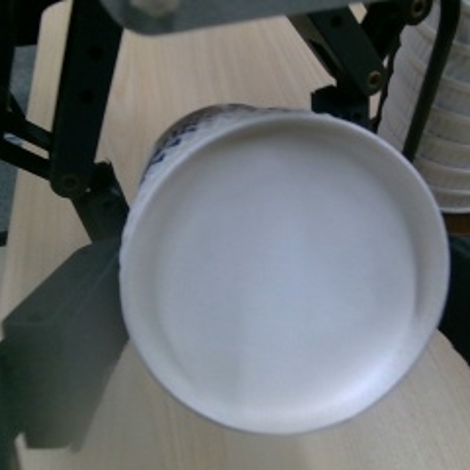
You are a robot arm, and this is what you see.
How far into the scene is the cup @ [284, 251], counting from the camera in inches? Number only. 2.8
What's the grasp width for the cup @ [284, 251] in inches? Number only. 2.1
